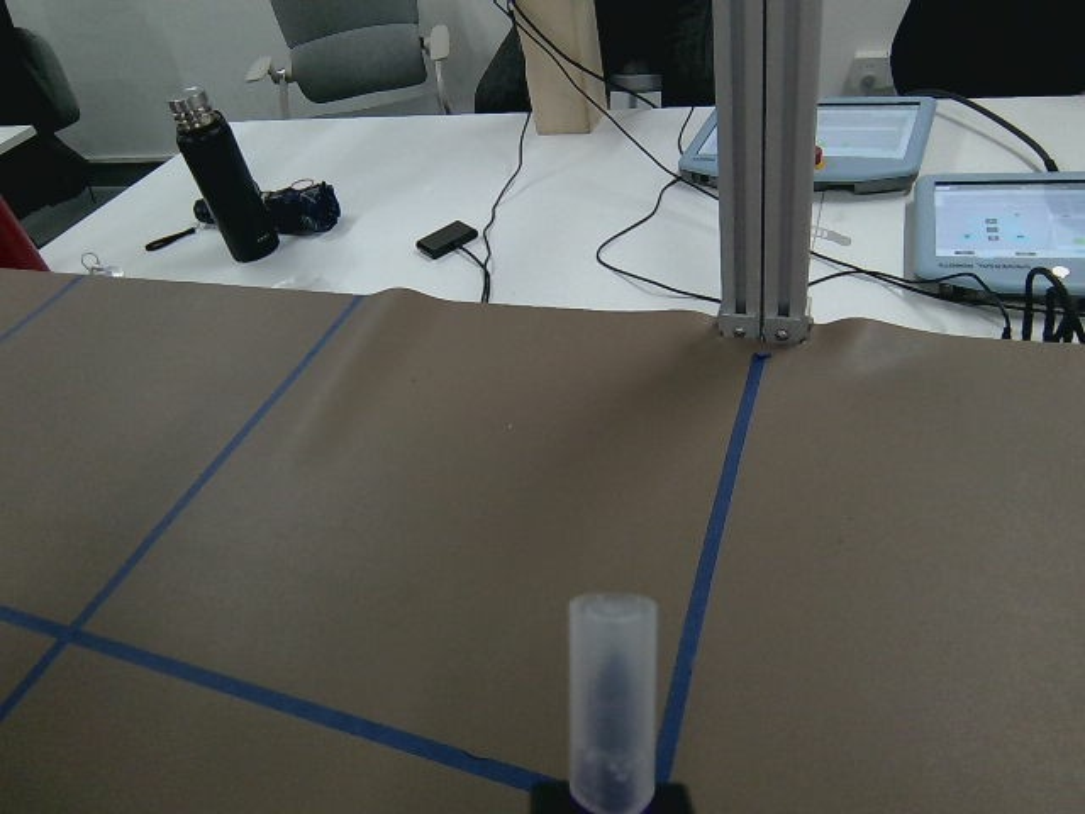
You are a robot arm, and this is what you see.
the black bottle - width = 67 millimeters
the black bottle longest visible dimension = 227 millimeters
